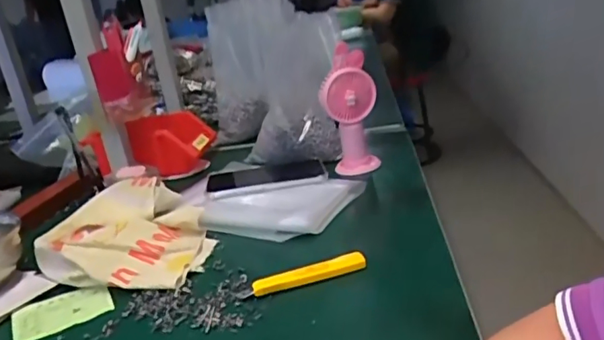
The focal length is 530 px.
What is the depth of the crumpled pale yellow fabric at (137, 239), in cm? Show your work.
Opposite edges: (34, 241), (217, 241)
Real size across the line of sight: about 22.0 cm
Size in the image = 217 - 34 = 183 px
Distance = focal length * real size / size in the image = 530 * 22.0 / 183 = 63.7 cm
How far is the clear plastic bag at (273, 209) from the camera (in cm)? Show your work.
Opposite edges: (200, 221), (364, 191)
Real size across the line of sight: about 21.1 cm
Size in the image = sqrt((364 - 200)^2 + (221 - 191)^2) = 167 px
Distance = focal length * real size / size in the image = 530 * 21.1 / 167 = 67.0 cm
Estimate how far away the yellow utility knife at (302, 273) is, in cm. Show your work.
Opposite edges: (239, 295), (366, 258)
Real size across the line of sight: about 13.1 cm
Size in the image = sqrt((366 - 239)^2 + (295 - 258)^2) = 132 px
Distance = focal length * real size / size in the image = 530 * 13.1 / 132 = 52.6 cm
